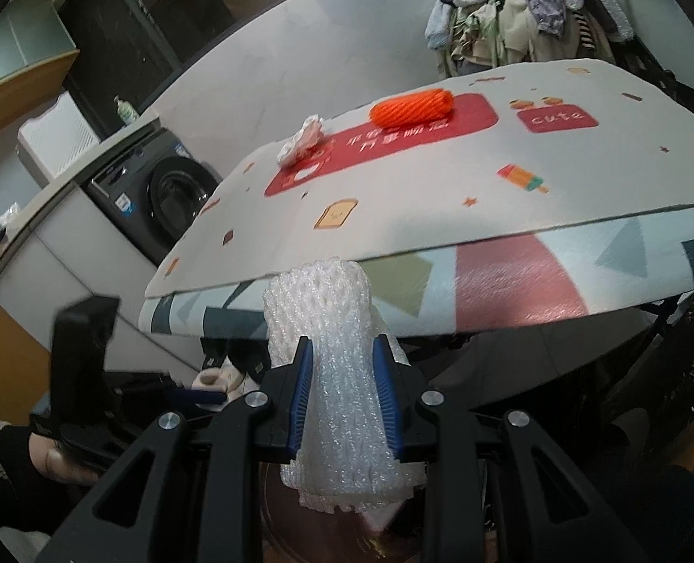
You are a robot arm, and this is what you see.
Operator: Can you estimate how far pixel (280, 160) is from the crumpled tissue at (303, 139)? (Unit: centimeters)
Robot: 5.7
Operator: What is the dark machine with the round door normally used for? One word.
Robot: Laundry
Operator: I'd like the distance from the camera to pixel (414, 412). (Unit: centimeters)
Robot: 7.5
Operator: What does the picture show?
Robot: A gripper holds a white foam net sleeve in front of a table with a decorated mat, on which lie an orange foam net and a crumpled pale item, with a front-loading washing machine and hanging clothes behind.
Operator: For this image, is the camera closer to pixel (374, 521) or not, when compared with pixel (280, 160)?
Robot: Yes.
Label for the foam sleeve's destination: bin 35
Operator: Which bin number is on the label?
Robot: The label says bin 35.
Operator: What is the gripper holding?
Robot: A white foam net sleeve
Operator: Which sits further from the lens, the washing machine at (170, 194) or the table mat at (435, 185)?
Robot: washing machine
